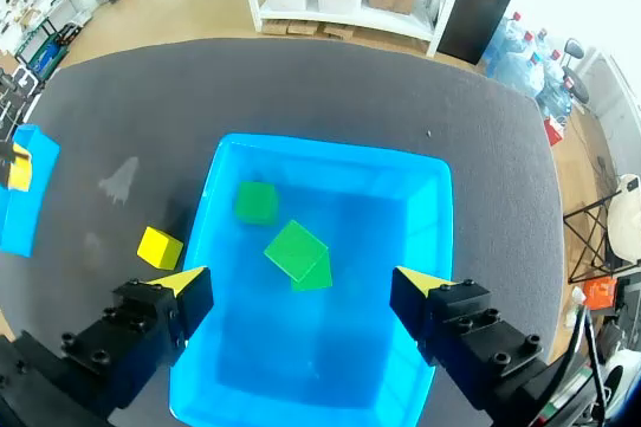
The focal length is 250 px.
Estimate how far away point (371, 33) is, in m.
1.307
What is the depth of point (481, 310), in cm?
6.4
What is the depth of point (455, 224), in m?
0.212
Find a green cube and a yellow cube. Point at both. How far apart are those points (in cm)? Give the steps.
Green cube: pixel (257, 206), depth: about 20.6 cm
Yellow cube: pixel (159, 247), depth: about 18.9 cm
Difference in the image plane: about 9.9 cm
Depth difference = 20.6 - 18.9 = 1.7 cm
Straight-line distance = sqrt(difference in the image plane^2 + depth difference^2) = sqrt(9.9^2 + 1.7^2) = 10.0 cm
